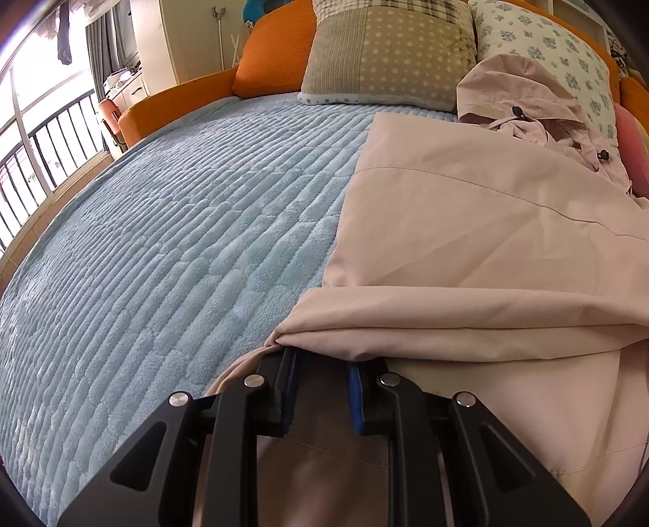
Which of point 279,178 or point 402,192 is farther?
point 279,178

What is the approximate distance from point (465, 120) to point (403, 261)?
33.3cm

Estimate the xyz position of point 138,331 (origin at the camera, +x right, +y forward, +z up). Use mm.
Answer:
(-121, 125, -40)

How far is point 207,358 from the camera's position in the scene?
0.371ft

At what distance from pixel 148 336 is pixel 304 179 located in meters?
0.177

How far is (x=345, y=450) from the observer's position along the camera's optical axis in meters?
0.080

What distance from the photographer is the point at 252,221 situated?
181 mm

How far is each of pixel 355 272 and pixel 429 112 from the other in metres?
0.453

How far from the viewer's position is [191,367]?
110 mm

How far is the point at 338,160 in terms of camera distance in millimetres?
231

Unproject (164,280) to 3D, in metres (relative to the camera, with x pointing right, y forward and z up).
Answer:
(-0.114, 0.152, -0.007)

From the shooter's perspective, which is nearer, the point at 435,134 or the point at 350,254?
the point at 350,254

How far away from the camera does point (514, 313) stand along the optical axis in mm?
74

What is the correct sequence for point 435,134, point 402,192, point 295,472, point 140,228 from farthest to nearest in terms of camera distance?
1. point 140,228
2. point 435,134
3. point 402,192
4. point 295,472

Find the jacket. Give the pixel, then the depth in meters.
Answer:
(487, 226), 0.122 meters

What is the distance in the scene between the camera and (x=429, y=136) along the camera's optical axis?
0.581 ft

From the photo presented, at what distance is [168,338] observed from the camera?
0.399 feet

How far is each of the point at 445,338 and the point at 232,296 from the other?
0.371 feet
